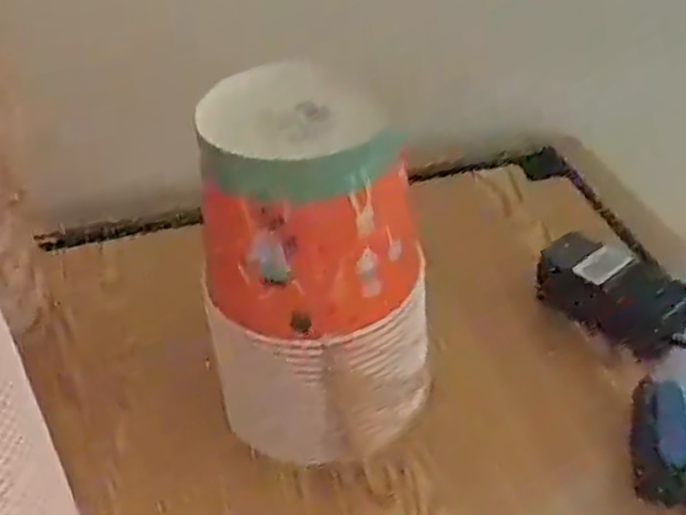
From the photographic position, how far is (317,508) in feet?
2.03

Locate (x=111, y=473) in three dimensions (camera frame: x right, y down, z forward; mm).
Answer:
(-174, 162, 658)

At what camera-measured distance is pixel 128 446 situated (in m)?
0.68

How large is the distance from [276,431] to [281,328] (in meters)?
0.13

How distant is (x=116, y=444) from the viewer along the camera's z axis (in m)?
0.68

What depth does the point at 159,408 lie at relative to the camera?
0.71m

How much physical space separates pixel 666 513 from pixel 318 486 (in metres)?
0.25

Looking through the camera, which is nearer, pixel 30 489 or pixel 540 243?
pixel 30 489

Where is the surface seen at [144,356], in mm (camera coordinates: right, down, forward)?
(-173, 87, 764)

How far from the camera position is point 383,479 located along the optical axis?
627mm

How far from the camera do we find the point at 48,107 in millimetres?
903

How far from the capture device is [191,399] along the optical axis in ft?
2.35

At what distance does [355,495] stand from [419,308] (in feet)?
0.47

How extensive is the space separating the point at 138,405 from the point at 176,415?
3.7 centimetres

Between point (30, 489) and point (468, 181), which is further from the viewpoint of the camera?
point (468, 181)

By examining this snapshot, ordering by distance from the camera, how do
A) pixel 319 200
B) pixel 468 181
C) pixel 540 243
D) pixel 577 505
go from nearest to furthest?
pixel 319 200
pixel 577 505
pixel 540 243
pixel 468 181

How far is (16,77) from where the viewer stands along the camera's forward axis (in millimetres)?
904

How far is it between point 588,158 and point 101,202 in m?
0.53

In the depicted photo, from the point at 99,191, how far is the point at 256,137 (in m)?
0.43

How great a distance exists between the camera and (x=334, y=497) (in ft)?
2.06

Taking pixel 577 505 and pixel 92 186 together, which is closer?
pixel 577 505

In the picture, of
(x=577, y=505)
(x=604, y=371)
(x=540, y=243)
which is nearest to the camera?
(x=577, y=505)

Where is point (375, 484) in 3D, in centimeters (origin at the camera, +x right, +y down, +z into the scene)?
(2.3, 16.4, 62.3)
